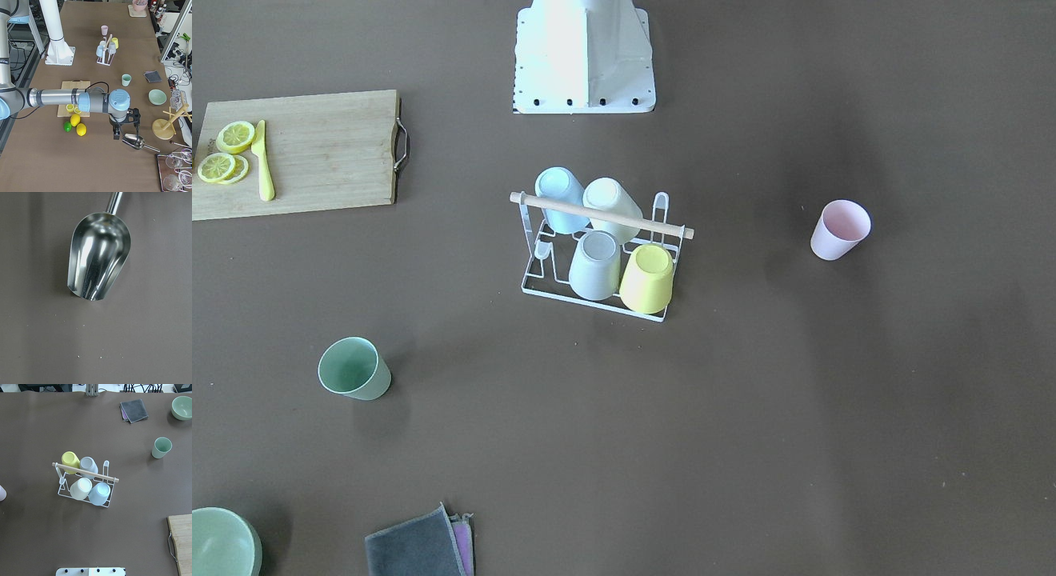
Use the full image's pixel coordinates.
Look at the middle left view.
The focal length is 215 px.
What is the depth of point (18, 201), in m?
0.402
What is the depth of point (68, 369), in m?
0.381
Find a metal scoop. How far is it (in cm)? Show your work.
Pixel: (98, 264)
Edges: (72, 234), (130, 240)
Apparent size = √((130 − 72)² + (240 − 234)²) = 58 px
True size ≈ 9.2 cm
Depth = focal length × true size ÷ apparent size = 215 × 9.2 ÷ 58 = 34.1 cm
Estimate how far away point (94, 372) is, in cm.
37.8
